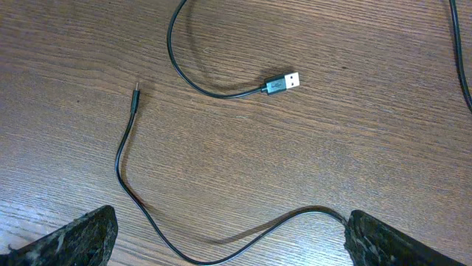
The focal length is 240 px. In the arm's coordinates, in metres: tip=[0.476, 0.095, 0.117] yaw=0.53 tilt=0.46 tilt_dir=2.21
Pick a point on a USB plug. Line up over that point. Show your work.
USB plug: pixel (282, 82)
Going straight down, the gripper lands at: (241, 174)
Offset right in the picture ≈ 0.035 m
Offset up in the picture ≈ 0.081 m
Picture right, in the arm's axes = (cos(yaw), sin(yaw)) = (cos(0.53), sin(0.53)) = (0.863, 0.506)
Picture up, in the arm's axes = (-sin(yaw), cos(yaw)) = (-0.506, 0.863)
Move = offset right × picture right + offset up × picture up = 0.035 × (0.863, 0.506) + 0.081 × (-0.506, 0.863) = (-0.011, 0.088) m
Goal = tip + move = (0.476, 0.095) + (-0.011, 0.088) = (0.465, 0.183) m
Distance to move = √((-0.011)² + 0.088²) = 0.089 m
Lined up before the move (within 0.02 m)? 0.089 ≥ 0.02, so no
